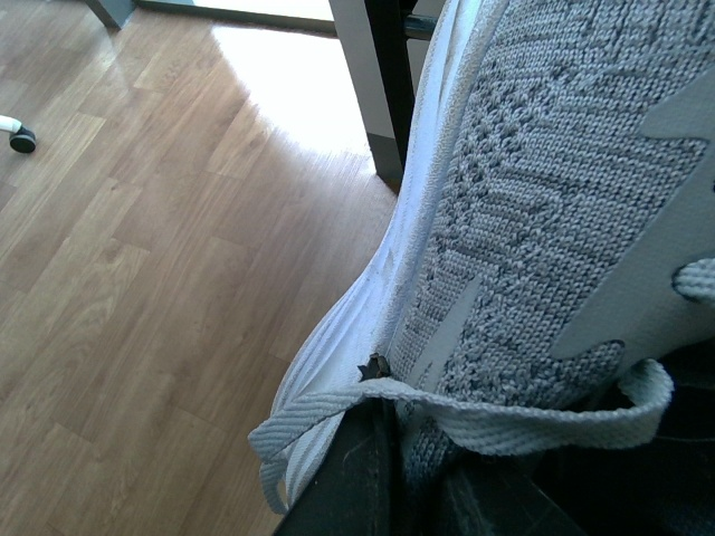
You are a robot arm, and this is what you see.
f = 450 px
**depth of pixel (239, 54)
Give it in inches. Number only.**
39.7

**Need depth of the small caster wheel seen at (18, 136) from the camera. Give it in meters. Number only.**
0.989

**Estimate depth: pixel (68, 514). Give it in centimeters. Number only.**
68.6

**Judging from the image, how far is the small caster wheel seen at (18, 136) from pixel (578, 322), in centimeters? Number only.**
125.7

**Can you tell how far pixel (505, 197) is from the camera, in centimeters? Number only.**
7.4

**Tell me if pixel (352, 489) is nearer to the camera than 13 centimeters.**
yes

